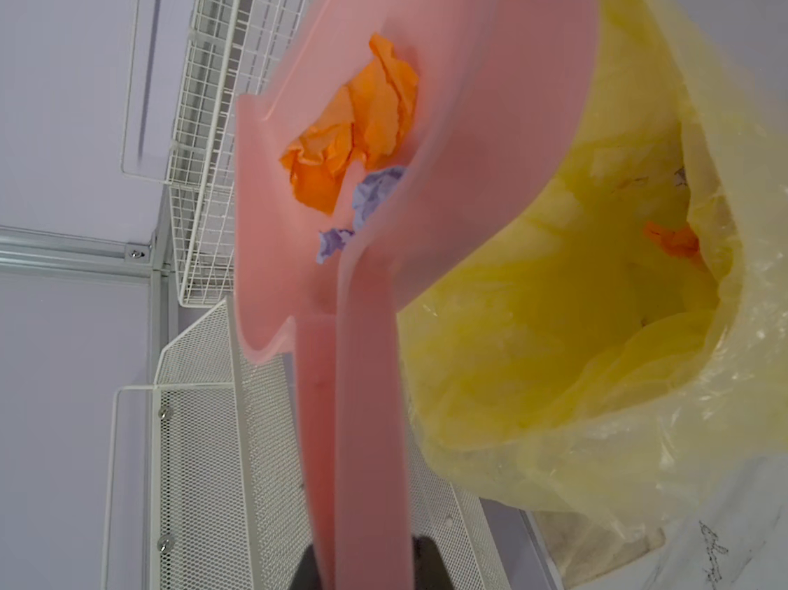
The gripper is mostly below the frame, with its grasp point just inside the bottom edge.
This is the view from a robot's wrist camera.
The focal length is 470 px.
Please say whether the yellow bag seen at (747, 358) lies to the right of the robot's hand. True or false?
true
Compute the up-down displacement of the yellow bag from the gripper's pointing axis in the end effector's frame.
0.3 in up
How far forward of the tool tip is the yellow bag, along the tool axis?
2.4 in
